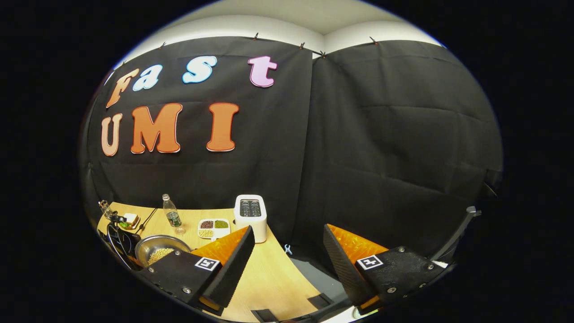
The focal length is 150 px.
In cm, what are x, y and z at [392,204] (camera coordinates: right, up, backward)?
(46.0, -14.1, -49.1)

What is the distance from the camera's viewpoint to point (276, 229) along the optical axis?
1.03m

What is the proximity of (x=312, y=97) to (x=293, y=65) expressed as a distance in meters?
0.27

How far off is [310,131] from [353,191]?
47.8 cm

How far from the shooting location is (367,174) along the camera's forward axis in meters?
0.60

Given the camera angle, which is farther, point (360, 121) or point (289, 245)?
point (289, 245)

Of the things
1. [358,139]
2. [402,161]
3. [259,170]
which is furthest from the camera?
[259,170]

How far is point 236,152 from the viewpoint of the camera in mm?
776

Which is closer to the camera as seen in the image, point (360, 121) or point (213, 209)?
point (360, 121)

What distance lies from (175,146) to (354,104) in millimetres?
961

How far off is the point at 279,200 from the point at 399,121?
2.758 feet

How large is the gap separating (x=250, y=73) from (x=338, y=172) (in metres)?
0.78

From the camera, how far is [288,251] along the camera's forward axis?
1128mm

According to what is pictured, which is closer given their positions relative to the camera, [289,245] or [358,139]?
[358,139]

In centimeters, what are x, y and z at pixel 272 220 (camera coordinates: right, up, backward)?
(-7.8, -36.1, -99.1)

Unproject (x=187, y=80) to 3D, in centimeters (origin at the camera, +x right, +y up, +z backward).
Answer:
(-50.9, 56.5, -49.1)

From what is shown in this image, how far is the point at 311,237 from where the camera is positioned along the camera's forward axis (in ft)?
3.04

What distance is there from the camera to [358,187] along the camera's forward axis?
24.96 inches

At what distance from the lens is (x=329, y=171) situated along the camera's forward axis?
2.544 ft

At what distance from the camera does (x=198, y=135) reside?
0.65 m

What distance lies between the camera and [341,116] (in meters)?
0.68

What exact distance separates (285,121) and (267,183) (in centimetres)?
42.4

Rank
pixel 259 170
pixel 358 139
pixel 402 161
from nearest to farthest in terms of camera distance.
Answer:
pixel 402 161 < pixel 358 139 < pixel 259 170
